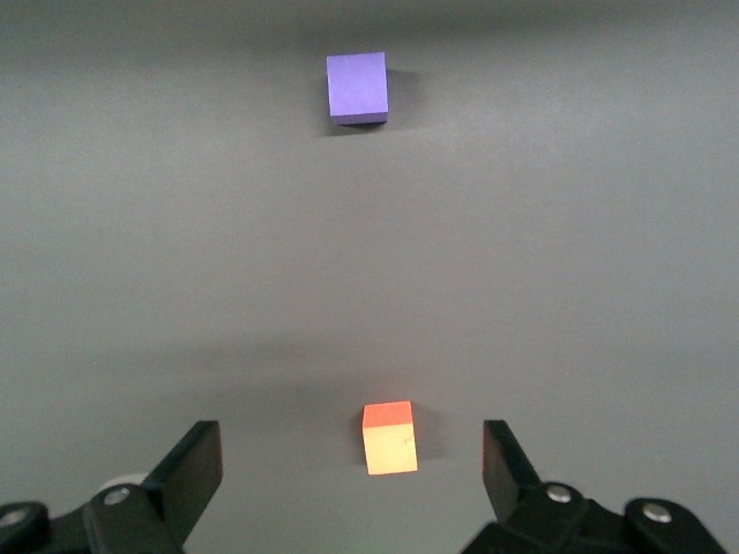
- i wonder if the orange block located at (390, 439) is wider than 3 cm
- yes
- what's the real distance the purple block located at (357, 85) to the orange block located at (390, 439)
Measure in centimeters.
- roughly 40.0 cm
